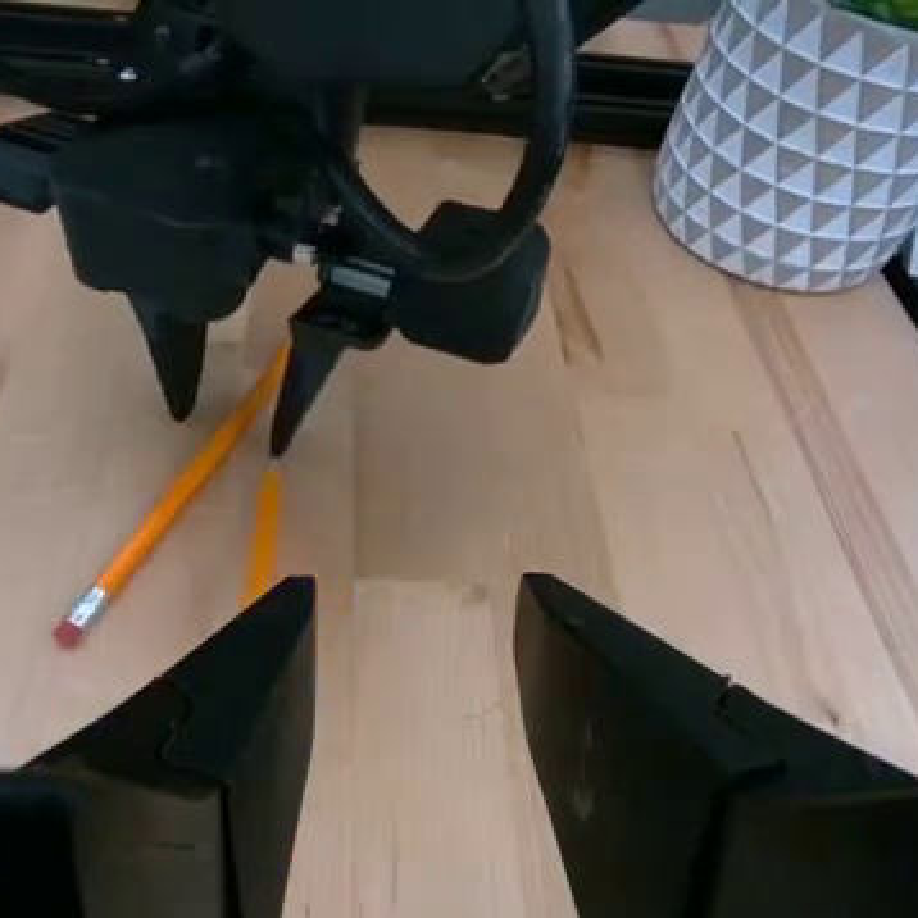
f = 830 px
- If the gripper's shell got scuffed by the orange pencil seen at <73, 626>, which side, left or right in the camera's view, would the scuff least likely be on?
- right
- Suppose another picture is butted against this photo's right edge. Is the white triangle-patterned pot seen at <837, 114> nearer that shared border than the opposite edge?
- yes
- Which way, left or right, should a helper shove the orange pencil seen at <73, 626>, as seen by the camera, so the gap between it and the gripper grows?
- left
